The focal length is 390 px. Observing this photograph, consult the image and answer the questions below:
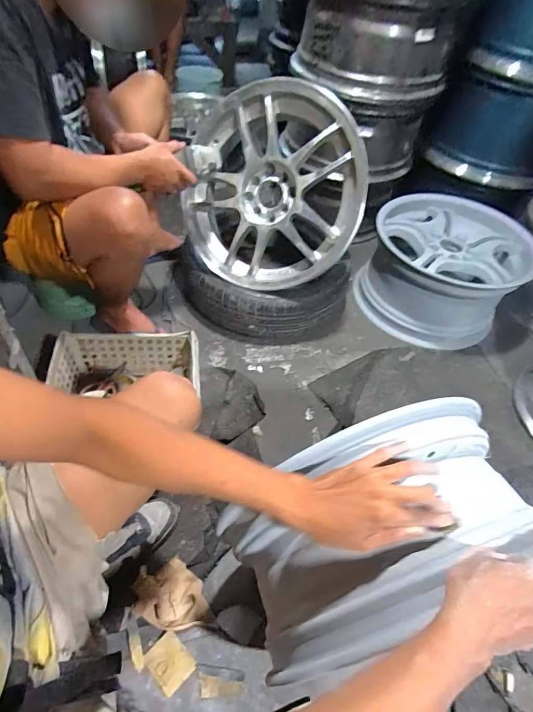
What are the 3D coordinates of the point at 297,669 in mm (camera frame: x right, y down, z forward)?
(34, 353, 400)

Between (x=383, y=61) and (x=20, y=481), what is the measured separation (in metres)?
1.446

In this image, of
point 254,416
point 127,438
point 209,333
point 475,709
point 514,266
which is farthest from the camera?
point 514,266

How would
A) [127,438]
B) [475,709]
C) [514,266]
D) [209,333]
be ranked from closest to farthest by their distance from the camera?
[127,438] < [475,709] < [209,333] < [514,266]

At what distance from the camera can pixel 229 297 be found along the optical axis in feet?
3.564

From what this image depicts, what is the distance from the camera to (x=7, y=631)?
1.102 feet

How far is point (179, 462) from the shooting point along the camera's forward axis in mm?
374

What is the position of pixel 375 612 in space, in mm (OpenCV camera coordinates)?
(110, 263, 377)

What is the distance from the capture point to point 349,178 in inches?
41.04

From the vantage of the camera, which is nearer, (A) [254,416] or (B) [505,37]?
(A) [254,416]

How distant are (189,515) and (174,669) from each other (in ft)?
0.910

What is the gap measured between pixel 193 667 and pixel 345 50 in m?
1.608

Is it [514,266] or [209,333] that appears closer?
[209,333]

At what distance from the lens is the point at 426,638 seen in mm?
293

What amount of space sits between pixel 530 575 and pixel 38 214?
95.3 centimetres

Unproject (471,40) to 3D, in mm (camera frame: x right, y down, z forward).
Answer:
(570, -877, 1265)

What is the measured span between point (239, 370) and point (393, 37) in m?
0.995

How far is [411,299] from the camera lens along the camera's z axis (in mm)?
1189

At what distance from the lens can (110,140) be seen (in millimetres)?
935

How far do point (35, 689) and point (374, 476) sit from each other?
40.5cm

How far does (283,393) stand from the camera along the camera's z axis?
1.047 m

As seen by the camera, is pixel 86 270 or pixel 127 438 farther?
pixel 86 270

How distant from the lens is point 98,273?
813 millimetres
